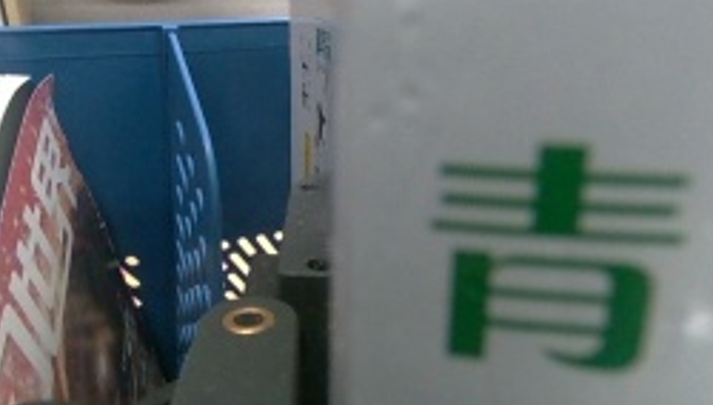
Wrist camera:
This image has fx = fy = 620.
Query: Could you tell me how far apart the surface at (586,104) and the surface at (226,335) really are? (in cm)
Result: 5.4
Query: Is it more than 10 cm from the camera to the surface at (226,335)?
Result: no
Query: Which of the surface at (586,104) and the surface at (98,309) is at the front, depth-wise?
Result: surface at (586,104)
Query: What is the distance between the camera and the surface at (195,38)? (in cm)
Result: 24.3
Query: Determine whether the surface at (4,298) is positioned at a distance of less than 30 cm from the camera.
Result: yes
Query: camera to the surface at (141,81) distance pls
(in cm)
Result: 24.5
